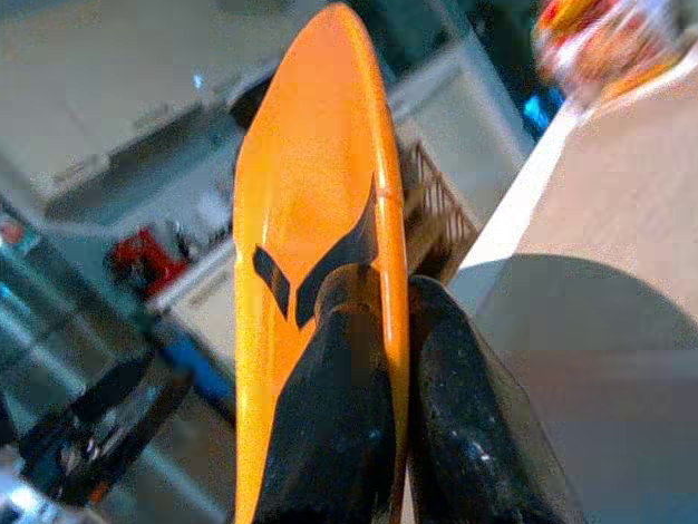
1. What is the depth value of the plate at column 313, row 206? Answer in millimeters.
Approx. 168 mm.
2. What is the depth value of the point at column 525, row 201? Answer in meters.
Approx. 0.372 m.
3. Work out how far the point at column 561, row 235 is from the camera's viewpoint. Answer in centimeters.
Approx. 28.3 cm.
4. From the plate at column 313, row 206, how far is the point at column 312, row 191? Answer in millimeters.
Approx. 6 mm.
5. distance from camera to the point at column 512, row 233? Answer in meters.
Approx. 0.337 m.
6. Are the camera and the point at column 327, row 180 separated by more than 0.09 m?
Yes.
